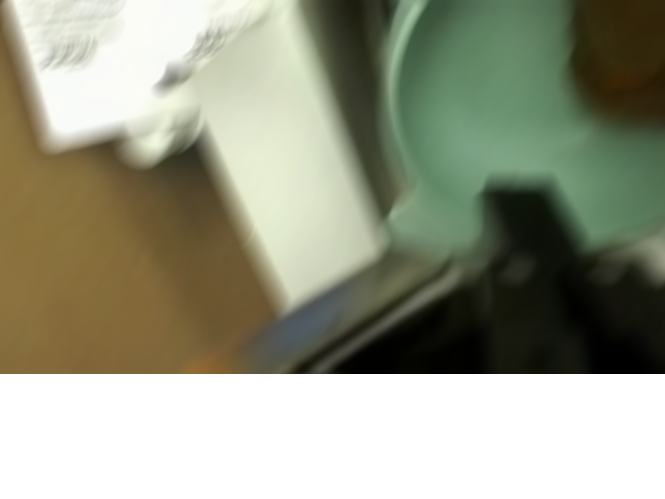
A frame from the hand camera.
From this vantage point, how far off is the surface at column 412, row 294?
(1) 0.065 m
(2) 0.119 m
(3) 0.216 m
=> 2
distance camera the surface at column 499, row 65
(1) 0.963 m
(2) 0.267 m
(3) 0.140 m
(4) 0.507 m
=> 2
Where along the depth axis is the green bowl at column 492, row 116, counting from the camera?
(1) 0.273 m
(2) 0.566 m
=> 1
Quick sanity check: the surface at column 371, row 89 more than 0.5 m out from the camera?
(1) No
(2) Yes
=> 1
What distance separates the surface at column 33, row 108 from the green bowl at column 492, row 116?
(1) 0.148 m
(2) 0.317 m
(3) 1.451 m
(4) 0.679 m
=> 1
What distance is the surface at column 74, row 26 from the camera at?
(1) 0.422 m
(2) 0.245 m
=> 2
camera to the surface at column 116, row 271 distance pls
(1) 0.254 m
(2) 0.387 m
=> 1
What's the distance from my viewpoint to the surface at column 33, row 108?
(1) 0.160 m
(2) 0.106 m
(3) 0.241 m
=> 3
